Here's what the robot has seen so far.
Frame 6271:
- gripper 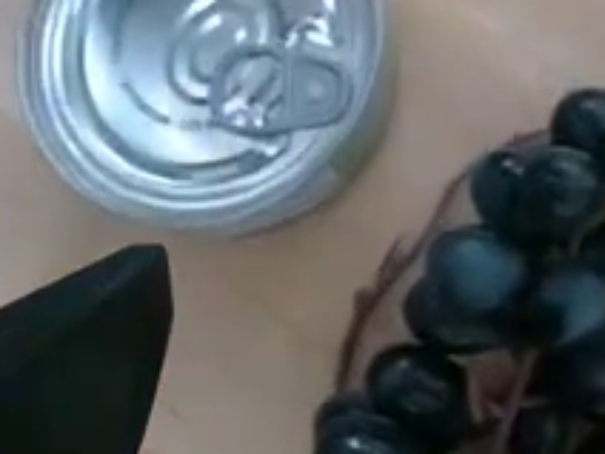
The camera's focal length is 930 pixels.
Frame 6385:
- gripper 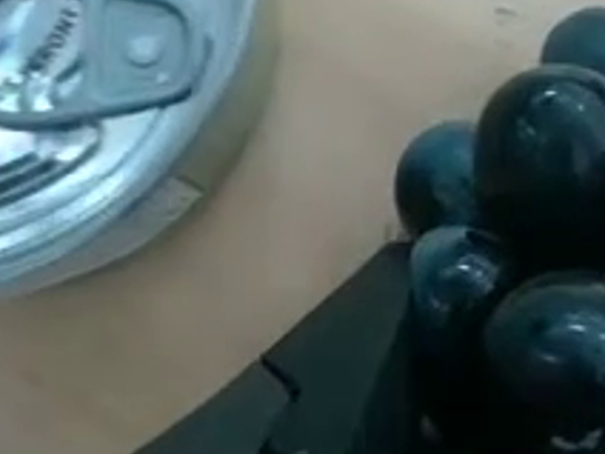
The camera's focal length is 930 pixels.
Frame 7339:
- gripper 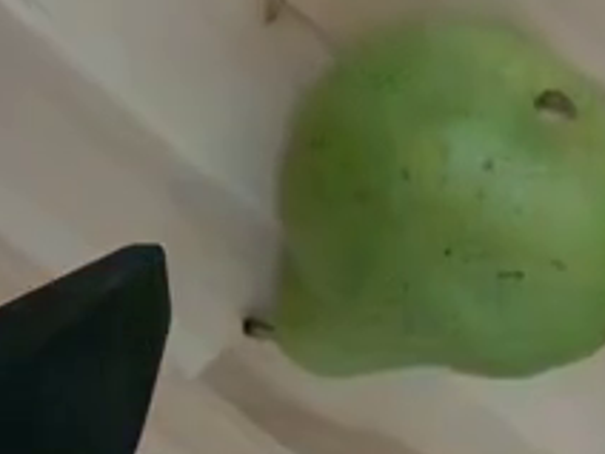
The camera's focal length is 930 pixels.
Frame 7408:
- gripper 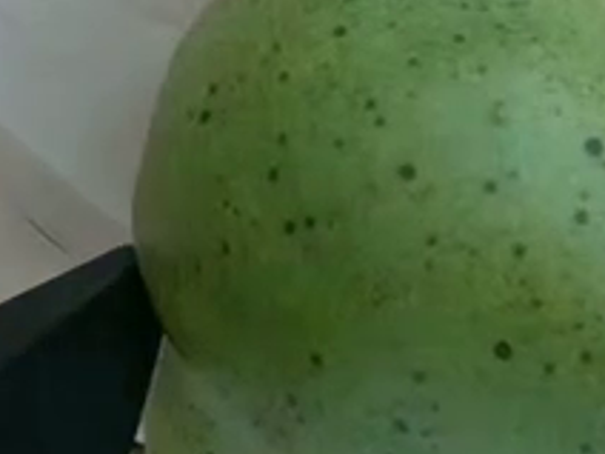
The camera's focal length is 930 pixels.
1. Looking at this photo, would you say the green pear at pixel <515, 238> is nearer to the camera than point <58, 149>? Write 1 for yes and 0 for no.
1
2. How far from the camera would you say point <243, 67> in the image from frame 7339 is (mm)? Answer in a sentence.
Its depth is about 224 millimeters.
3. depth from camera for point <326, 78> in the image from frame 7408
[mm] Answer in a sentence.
Point <326, 78> in the image from frame 7408 sits about 83 millimeters away.
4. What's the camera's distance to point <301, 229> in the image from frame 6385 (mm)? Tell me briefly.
About 151 millimeters from the camera.
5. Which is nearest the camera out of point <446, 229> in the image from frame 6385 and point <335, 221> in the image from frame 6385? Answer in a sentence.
Point <446, 229> in the image from frame 6385 is closer.
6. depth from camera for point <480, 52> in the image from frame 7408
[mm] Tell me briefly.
Maybe 79 millimeters.
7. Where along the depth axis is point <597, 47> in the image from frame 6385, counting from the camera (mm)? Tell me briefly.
Looks like 105 millimeters.
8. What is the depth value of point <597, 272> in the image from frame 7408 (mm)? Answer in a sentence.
I'd estimate 75 millimeters.
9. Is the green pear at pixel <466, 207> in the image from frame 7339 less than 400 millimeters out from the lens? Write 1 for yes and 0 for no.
1
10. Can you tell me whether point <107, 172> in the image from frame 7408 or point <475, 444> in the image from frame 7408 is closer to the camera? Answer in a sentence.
It looks like point <475, 444> in the image from frame 7408 is nearer.
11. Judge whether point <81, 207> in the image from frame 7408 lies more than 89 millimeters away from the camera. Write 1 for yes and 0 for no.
1
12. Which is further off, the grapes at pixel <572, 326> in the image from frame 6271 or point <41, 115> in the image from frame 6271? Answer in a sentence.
Point <41, 115> in the image from frame 6271 is the farther one.
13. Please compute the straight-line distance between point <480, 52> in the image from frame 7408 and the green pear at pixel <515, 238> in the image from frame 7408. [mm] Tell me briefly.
Around 17 millimeters.
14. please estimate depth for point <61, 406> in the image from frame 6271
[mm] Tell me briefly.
87 millimeters or so.
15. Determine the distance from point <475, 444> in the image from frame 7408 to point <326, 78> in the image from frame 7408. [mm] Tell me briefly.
Somewhere around 35 millimeters.
